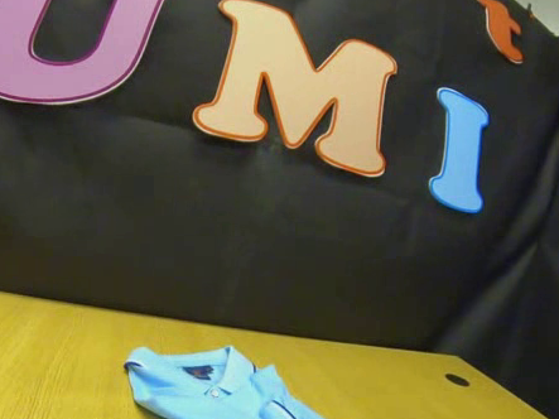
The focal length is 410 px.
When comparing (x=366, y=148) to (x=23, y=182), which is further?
(x=366, y=148)

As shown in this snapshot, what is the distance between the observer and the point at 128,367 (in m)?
0.364

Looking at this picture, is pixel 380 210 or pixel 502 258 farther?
pixel 502 258

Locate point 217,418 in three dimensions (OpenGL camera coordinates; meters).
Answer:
(-0.045, -0.188, -0.280)

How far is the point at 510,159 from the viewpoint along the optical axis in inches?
31.60

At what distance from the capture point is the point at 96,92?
53.1 cm

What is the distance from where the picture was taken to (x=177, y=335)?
0.522 metres

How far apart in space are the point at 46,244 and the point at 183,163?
0.245 meters

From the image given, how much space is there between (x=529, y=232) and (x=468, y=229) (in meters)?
0.168

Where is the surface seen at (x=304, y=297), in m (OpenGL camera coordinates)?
(0.044, -0.162, -0.656)

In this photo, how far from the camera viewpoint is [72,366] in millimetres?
342

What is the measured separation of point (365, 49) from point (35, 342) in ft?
2.388

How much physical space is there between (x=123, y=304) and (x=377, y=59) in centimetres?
65.0

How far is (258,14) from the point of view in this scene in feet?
1.992

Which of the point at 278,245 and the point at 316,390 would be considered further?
the point at 278,245

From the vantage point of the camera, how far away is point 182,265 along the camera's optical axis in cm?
58.8

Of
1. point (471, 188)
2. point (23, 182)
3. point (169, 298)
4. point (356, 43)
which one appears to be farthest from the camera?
point (471, 188)

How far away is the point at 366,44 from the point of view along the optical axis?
67.6 cm

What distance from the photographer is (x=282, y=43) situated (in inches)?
24.43

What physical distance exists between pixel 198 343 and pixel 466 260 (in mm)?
566

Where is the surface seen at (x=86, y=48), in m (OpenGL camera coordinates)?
(-0.262, 0.297, -0.522)

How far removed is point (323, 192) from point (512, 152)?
507 mm

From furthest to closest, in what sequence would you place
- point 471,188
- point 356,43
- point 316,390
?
point 471,188
point 356,43
point 316,390
